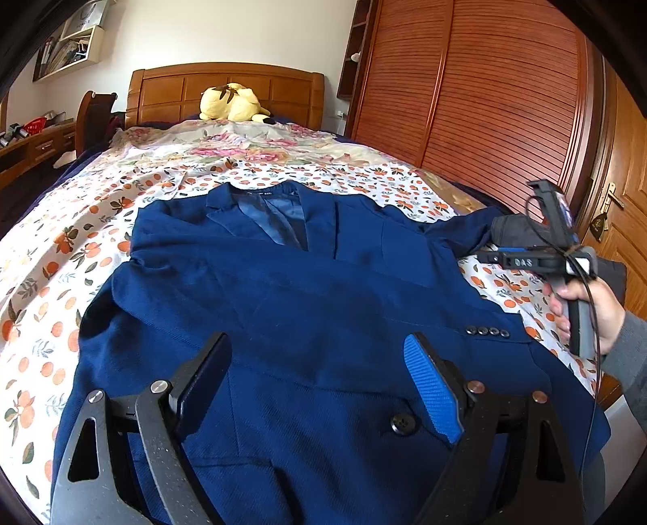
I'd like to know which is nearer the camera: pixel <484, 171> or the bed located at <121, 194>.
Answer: I'd say the bed located at <121, 194>.
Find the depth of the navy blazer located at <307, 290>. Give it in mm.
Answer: 241 mm.
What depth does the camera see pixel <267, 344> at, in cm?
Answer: The camera is 17.9 cm from pixel <267, 344>.
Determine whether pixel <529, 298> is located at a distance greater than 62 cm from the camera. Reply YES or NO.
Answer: NO.
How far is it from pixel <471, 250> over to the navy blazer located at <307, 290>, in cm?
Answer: Roughly 33.6 cm in a straight line.
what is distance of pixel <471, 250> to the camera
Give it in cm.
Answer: Looks like 39.5 cm.
